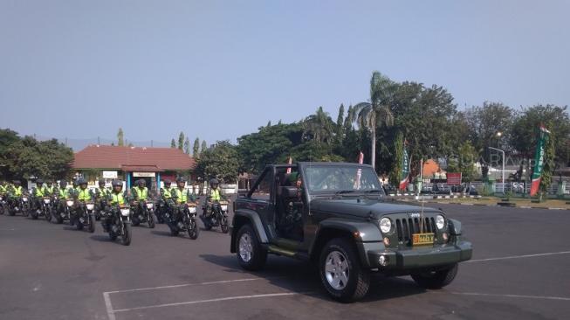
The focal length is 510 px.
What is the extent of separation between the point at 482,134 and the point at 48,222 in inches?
2312

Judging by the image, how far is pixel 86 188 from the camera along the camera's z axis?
1723cm

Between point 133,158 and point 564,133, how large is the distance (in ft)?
163

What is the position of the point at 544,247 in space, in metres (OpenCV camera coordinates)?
(6.62, 2.24, 12.93)

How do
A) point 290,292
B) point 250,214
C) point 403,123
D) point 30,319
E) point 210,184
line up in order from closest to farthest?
1. point 30,319
2. point 290,292
3. point 250,214
4. point 210,184
5. point 403,123

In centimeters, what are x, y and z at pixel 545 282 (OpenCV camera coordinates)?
(432, 204, 841)

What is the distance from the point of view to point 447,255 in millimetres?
6789

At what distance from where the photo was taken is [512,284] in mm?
8227

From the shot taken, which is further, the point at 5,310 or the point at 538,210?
the point at 538,210

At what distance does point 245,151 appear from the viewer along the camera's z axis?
207 feet

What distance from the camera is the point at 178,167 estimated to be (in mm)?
56844

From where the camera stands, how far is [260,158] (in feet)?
199

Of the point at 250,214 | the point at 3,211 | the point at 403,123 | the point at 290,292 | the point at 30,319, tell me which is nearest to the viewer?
the point at 30,319

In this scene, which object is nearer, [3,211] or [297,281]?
[297,281]

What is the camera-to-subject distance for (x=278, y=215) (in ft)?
28.9

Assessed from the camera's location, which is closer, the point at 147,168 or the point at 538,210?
the point at 538,210

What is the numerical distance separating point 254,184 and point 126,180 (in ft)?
153

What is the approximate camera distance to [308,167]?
27.5 ft

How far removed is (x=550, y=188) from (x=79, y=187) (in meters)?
44.6

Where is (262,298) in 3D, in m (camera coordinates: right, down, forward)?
(-0.32, 1.98, 7.24)

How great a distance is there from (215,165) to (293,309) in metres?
47.5

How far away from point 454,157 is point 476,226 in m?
44.3

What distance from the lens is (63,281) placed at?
8.74m
